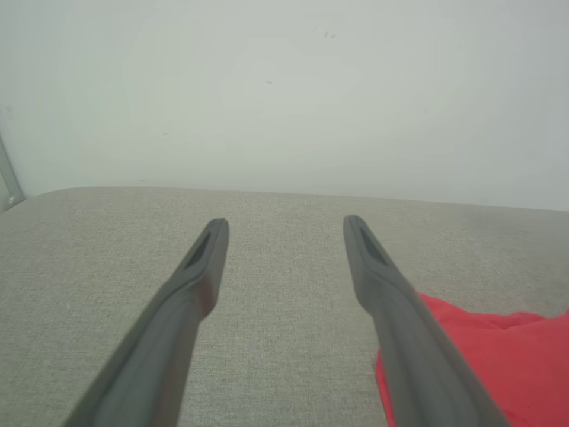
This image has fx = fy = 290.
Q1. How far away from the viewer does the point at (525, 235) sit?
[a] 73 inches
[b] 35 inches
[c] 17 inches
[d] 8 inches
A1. c

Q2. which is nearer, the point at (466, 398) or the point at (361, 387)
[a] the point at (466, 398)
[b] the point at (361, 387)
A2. a

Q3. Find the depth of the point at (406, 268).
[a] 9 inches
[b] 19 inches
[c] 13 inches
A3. c

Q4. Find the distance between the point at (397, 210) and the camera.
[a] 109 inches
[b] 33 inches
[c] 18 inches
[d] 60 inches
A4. c

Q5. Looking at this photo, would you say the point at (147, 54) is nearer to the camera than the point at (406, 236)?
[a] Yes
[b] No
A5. b

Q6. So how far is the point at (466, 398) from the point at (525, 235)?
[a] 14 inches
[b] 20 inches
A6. b

